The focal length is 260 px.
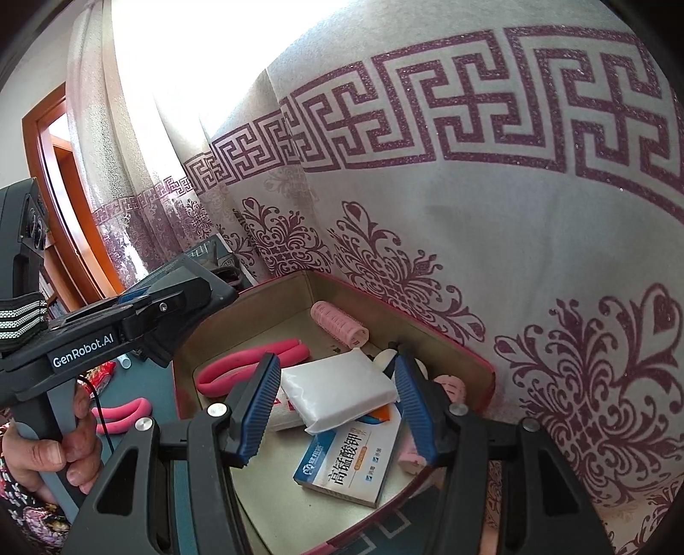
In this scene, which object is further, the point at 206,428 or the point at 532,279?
the point at 532,279

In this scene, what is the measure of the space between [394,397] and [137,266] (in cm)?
78.2

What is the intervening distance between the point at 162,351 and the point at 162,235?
68.7 centimetres

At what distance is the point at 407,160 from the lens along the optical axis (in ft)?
0.319

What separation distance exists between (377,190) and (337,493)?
0.563ft

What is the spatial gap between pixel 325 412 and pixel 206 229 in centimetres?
76.5

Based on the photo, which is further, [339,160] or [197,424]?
[339,160]

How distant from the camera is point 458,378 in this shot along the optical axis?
168mm

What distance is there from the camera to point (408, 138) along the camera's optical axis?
0.089m

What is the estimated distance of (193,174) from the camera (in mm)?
265

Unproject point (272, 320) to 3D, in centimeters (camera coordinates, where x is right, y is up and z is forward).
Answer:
(-7.7, -3.5, 30.7)

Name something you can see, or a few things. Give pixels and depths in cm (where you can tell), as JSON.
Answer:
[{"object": "pink tin", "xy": [479, 366], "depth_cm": 14.5}, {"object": "blue-and-white medicine box", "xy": [350, 465], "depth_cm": 13.5}, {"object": "white pouch", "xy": [338, 390], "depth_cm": 15.6}, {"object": "pink hair roller", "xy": [339, 324], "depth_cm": 25.3}, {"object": "pink bendy curler", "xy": [252, 363]}]

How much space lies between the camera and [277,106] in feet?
0.535

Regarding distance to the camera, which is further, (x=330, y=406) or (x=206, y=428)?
(x=330, y=406)

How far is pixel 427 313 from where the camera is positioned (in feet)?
0.553

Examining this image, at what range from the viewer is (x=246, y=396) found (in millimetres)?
79

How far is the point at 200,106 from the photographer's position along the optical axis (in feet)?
0.575

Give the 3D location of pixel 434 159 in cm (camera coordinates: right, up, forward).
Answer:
(3.9, 5.3, 9.0)
